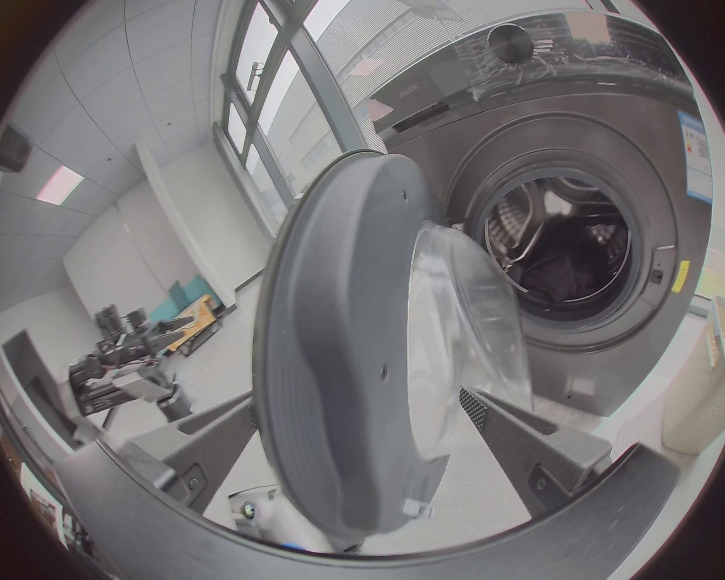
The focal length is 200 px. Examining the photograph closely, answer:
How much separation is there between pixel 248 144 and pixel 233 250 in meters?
1.747

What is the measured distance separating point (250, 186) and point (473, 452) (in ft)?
12.518

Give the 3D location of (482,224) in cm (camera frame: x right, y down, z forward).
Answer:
(21.8, -12.0, 31.3)

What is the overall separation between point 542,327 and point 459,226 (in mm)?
284

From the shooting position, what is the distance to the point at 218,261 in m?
2.829

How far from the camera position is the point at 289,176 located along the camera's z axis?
6.547 ft

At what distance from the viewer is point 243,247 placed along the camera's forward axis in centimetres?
310.0

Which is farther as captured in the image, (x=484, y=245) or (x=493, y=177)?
(x=484, y=245)

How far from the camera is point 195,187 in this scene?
7.608 feet

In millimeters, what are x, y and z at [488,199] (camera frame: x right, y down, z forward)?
(211, -154, 277)

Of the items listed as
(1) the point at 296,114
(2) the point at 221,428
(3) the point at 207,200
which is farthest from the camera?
(3) the point at 207,200

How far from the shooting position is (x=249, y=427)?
68 millimetres

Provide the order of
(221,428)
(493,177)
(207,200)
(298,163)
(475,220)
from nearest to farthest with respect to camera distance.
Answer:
(221,428)
(493,177)
(475,220)
(298,163)
(207,200)

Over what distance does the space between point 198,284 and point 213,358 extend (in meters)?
1.645

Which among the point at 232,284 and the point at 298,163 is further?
the point at 232,284

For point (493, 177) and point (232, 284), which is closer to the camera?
point (493, 177)

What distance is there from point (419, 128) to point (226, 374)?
1.728m

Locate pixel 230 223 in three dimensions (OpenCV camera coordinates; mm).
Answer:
(-2266, -1151, 2856)

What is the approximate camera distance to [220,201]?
8.746 feet

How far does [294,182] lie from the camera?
2.018 meters

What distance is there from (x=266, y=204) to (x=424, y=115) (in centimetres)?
340.7

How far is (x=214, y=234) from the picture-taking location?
2697mm

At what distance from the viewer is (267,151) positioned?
183.5 cm
